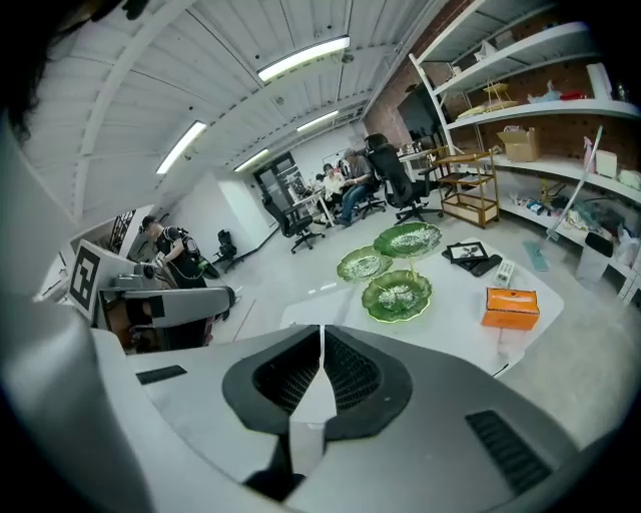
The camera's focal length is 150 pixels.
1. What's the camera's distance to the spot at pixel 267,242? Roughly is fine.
about 4.6 meters
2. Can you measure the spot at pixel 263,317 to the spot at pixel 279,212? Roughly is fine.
about 1.7 meters
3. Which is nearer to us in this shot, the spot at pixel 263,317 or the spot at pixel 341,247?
the spot at pixel 263,317
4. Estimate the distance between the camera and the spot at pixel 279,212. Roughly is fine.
about 2.5 meters
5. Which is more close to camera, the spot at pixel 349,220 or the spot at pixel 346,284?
the spot at pixel 346,284
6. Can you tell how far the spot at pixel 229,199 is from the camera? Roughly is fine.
about 3.8 meters
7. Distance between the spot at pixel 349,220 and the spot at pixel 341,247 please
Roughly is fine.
about 0.8 meters
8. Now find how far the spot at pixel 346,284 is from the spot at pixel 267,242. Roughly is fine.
about 3.8 meters
